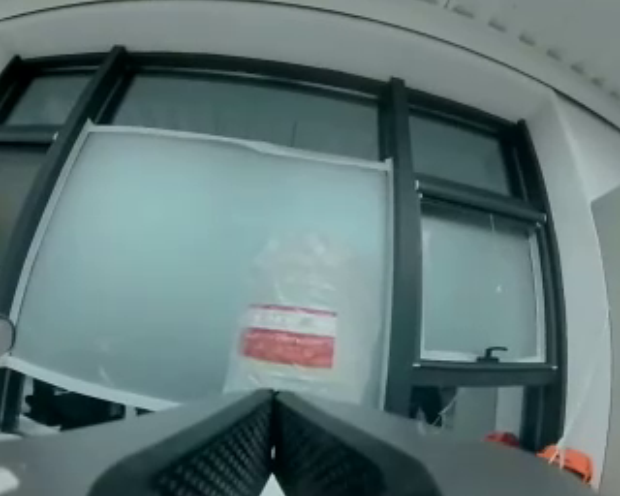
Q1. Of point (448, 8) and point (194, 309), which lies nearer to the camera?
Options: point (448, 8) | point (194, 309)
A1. point (194, 309)

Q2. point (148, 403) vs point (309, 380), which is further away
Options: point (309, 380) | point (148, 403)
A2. point (148, 403)

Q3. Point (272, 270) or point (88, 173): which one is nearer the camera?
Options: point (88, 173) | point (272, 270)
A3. point (272, 270)

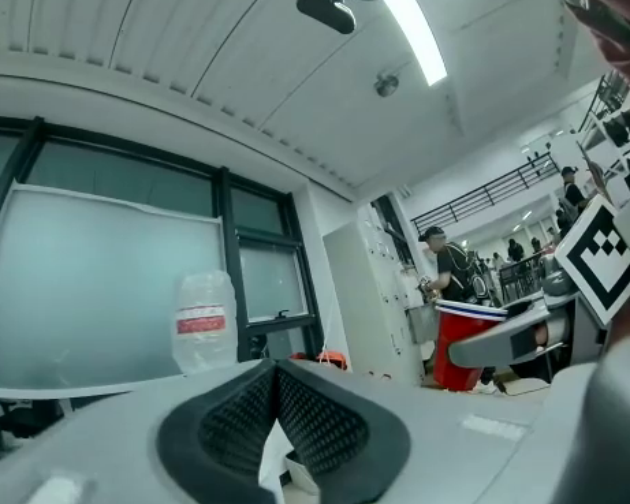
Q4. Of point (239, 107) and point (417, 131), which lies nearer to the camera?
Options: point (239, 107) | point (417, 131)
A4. point (239, 107)

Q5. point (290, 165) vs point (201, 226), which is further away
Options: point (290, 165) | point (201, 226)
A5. point (290, 165)

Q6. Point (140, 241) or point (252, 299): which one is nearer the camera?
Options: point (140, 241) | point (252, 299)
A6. point (140, 241)

